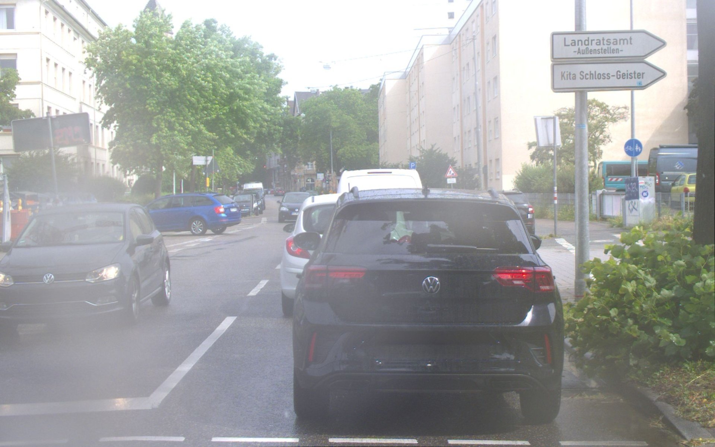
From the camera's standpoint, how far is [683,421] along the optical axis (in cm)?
840

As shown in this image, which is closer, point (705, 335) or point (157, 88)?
point (705, 335)

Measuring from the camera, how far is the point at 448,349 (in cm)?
788

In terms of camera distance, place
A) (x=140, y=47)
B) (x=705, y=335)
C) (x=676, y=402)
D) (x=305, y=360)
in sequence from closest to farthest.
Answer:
(x=305, y=360) → (x=676, y=402) → (x=705, y=335) → (x=140, y=47)

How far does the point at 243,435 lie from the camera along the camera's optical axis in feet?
26.0

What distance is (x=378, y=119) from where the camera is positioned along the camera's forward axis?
16062mm

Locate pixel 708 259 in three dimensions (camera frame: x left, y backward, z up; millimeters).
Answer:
(-2703, -9763, -304)

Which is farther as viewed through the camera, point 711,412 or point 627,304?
point 627,304

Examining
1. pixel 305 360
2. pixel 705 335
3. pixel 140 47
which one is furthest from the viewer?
pixel 140 47

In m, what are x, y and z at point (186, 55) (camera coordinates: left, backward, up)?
(8.61, -64.97, 8.26)

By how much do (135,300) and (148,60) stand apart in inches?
1976

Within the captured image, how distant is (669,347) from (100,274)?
7465 millimetres

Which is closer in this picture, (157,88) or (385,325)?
(385,325)

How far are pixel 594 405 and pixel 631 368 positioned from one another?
39 cm

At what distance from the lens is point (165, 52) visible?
64.2 metres

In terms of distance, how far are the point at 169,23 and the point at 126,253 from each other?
5249 centimetres

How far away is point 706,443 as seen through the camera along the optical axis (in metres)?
7.82

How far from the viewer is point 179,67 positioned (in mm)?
66087

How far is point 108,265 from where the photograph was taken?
14.8m

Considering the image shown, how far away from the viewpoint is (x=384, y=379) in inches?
309

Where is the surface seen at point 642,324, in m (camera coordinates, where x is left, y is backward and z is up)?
(-2.18, -9.68, -0.79)

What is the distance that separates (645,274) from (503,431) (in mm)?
2511

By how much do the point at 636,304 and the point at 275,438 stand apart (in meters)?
3.21
